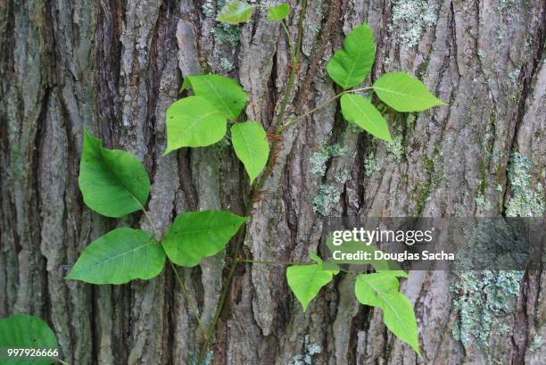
I'd like the distance from the camera to the leaf stem @ (178, 277). Give it in inches. Round it. Number only. Answer: 25
distance from camera to the green leaflet @ (119, 258)? Give it in inches. Round it. Number only. Answer: 24
what depth is pixel (450, 211) at
Give it in inches. Round it. Number only. Answer: 25
If I drew a straight line from the green leaflet @ (119, 258) to the leaf stem @ (178, 277), how long would it be? Give it in inches. Round it. Number only. Answer: 2
I'm wondering how far pixel (291, 41) is from pixel (428, 269). Give it in inches. Round it. Number only. Answer: 9
